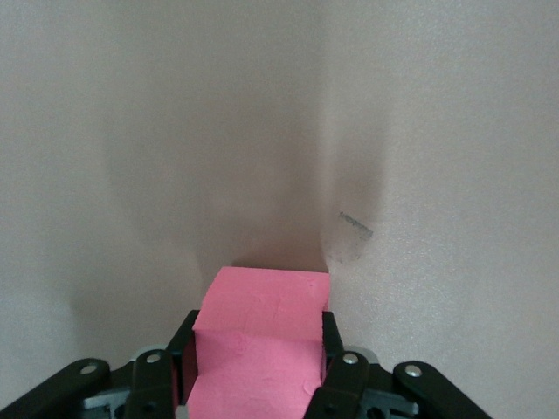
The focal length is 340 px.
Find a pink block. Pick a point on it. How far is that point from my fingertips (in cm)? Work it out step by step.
Where the fingertips would meet: pixel (261, 341), depth ~ 16.4 cm
Pink block: pixel (258, 323), depth ~ 13.6 cm
Forward = object depth - fingertip depth = 13.6 - 16.4 = -2.8 cm
Right of the fingertips ~ 0.1 cm
Down from the fingertips ~ -1.8 cm
Straight-line distance = sqrt(forward**2 + right**2 + down**2) = sqrt((-2.8)**2 + 0.1**2 + (-1.8)**2) = 3.3 cm
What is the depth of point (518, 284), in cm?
16.7
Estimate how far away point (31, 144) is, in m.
0.193
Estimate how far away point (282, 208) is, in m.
0.178
